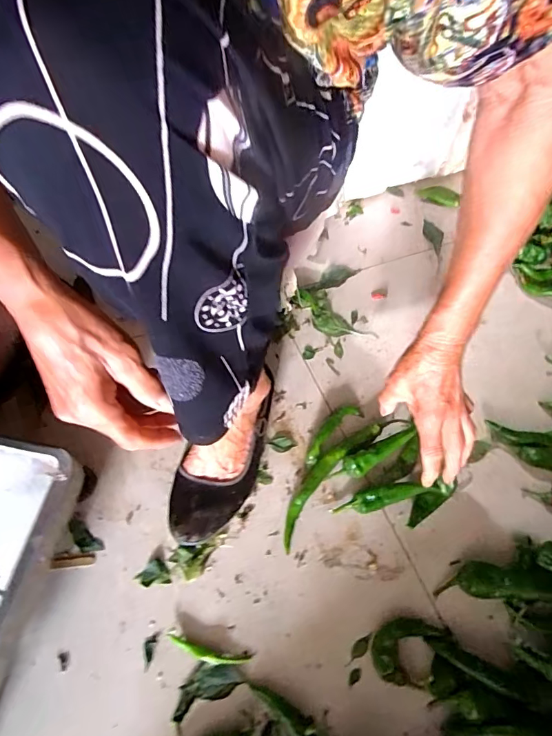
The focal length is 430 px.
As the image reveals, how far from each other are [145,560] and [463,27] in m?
0.521

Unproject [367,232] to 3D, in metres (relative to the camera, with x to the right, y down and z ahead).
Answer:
(0.159, -0.230, 0.766)

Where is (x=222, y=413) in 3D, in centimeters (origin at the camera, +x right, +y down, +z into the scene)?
(-3.8, 3.4, 31.0)

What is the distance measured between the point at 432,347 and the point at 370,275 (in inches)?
12.86

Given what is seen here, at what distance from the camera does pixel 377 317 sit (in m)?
0.665

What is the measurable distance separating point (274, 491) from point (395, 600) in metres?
0.183

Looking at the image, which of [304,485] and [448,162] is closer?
[304,485]

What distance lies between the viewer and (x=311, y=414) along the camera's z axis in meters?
0.578

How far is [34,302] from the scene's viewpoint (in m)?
0.280

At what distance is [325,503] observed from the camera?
52.1cm

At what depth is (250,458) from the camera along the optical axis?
507 millimetres

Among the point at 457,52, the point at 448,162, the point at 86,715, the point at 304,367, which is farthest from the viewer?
the point at 448,162

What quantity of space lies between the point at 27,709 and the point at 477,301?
23.02 inches

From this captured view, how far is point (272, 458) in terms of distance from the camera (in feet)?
1.791

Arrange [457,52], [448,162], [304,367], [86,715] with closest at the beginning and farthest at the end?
[457,52] < [86,715] < [304,367] < [448,162]

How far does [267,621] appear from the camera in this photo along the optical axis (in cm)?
45.3

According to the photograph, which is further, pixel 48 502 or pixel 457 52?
pixel 48 502

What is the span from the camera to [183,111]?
15.3 centimetres

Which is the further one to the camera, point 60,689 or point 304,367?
point 304,367

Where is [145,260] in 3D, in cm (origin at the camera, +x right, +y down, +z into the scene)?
(-5.1, -4.2, 17.7)

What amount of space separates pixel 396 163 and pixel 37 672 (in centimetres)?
87.4

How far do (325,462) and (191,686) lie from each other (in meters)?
0.275

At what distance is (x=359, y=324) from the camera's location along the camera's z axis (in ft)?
2.159
